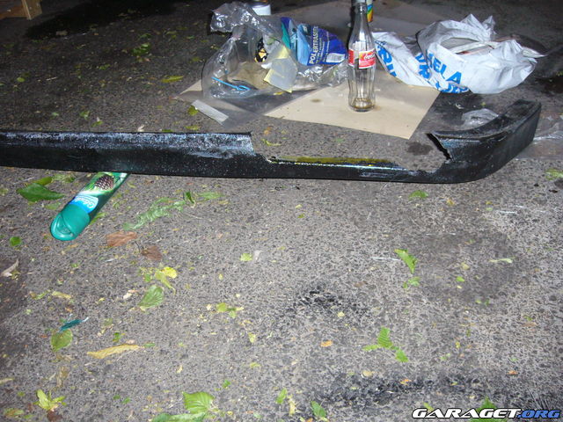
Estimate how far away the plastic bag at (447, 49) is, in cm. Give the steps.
Edge pixels: (375, 53), (542, 54)
Physical size: about 42.2 cm
Apparent size = sqrt((542 - 375)^2 + (54 - 53)^2) = 167 px
Focal length: about 570 px
Distance = focal length * physical size / apparent size = 570 * 42.2 / 167 = 144.0 cm
